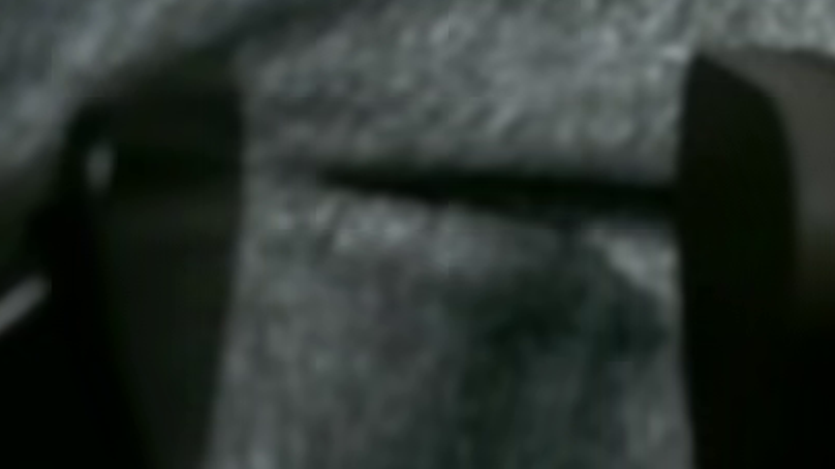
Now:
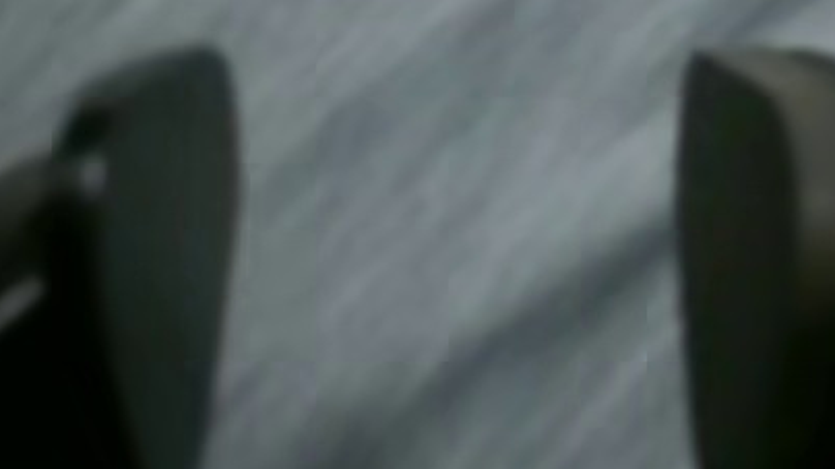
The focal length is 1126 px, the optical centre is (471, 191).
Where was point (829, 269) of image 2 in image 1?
on the gripper
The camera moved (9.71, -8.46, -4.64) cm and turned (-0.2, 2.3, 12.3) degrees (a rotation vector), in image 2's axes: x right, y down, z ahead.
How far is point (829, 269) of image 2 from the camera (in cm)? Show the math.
Same point in image 1: it moves with the camera, so can't triangulate
Depth ≈ 8.1 cm
